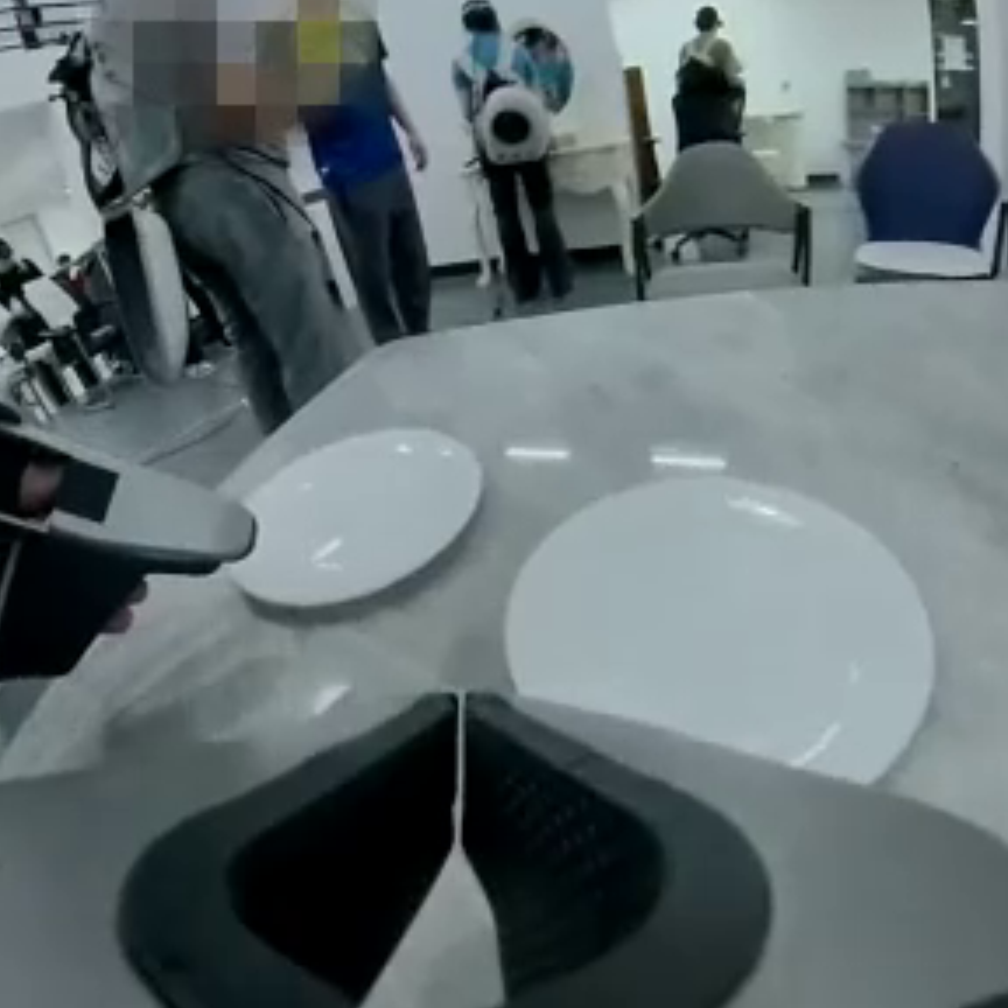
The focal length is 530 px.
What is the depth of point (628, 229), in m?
2.871
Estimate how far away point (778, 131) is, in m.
4.064
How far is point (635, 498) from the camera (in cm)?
24.3
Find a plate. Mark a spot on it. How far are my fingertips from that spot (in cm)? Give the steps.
Where the fingertips would meet: pixel (435, 685), depth ~ 10.7 cm
Plate: pixel (355, 516), depth ~ 29.2 cm
Ahead = object depth - fingertip depth = 29.2 - 10.7 = 18.5 cm
Right of the fingertips ~ -5.7 cm
Down from the fingertips ~ -0.9 cm
Total distance = sqrt(ahead**2 + right**2 + down**2) = sqrt(18.5**2 + (-5.7)**2 + (-0.9)**2) = 19.4 cm
